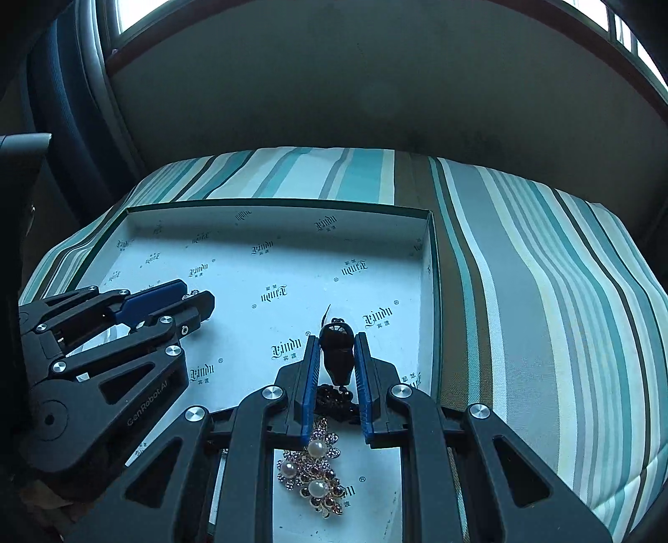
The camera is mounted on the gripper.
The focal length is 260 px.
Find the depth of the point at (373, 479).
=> 10.0cm.
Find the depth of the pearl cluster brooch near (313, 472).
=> 9.1cm.
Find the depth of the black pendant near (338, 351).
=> 11.5cm.
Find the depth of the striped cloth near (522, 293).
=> 16.1cm.
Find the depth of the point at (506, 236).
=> 21.8cm.
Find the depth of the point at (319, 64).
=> 40.2cm.
